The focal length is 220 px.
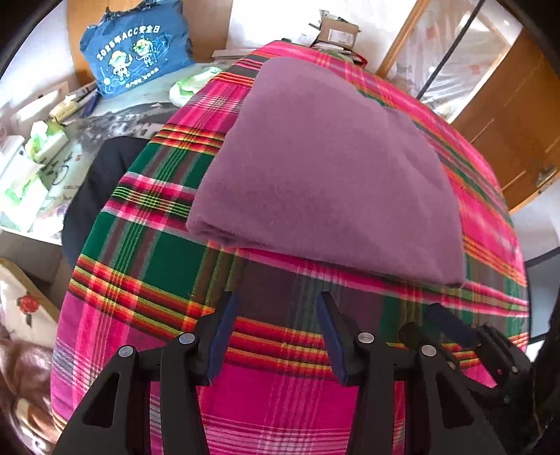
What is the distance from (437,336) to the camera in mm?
148

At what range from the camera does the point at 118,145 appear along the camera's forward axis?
23.6 centimetres

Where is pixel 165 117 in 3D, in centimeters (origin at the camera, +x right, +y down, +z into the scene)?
(-22.5, -24.3, 33.2)

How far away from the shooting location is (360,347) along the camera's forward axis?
0.070m

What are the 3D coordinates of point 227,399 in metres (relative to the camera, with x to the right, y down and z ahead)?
(-0.031, 0.096, 0.103)

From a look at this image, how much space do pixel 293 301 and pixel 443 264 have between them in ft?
0.402

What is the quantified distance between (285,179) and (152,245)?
97 mm

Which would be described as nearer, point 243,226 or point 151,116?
point 243,226

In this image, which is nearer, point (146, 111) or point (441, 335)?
point (441, 335)

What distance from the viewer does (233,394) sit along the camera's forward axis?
105mm

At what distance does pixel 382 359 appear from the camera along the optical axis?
62mm

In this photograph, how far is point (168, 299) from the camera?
119mm

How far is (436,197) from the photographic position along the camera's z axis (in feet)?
0.505

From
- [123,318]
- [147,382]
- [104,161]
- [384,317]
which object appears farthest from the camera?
[104,161]

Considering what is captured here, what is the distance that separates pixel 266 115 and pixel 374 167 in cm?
8.2

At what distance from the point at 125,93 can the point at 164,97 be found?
149 millimetres

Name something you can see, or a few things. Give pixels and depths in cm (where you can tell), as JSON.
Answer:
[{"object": "purple garment", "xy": [326, 168], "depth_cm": 12.4}, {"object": "blue bag", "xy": [137, 56]}, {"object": "plaid cloth", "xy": [147, 252], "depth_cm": 12.6}]

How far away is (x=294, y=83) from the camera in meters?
0.142
